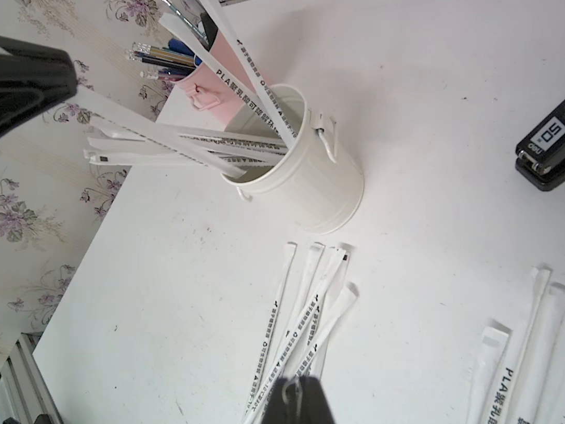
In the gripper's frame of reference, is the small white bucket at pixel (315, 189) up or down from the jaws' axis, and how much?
4.1 cm down.

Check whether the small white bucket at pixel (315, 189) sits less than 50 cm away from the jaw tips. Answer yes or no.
Yes.

